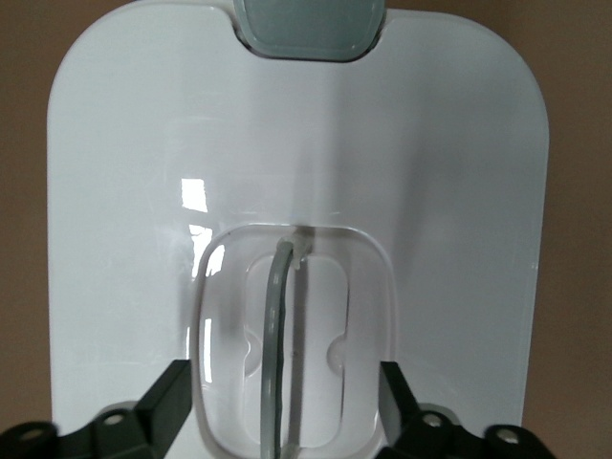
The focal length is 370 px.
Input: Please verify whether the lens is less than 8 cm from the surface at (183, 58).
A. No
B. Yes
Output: A. No
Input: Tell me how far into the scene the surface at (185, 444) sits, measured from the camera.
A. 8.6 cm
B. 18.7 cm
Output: B. 18.7 cm
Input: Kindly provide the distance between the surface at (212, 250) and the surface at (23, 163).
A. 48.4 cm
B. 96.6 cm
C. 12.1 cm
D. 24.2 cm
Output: D. 24.2 cm
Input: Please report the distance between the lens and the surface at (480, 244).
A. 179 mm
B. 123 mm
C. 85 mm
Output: A. 179 mm
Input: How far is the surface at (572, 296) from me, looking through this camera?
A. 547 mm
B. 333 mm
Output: B. 333 mm
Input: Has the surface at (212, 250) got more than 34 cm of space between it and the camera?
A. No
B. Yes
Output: A. No
